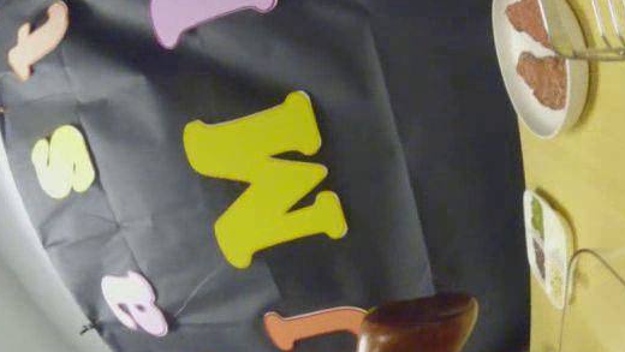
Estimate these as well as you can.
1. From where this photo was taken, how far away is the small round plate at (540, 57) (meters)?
0.375 m
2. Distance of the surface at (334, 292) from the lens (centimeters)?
87.9 cm
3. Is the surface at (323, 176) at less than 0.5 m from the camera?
no
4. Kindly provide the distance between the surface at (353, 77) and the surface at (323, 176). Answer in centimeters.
24.1 cm
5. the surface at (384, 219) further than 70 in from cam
no
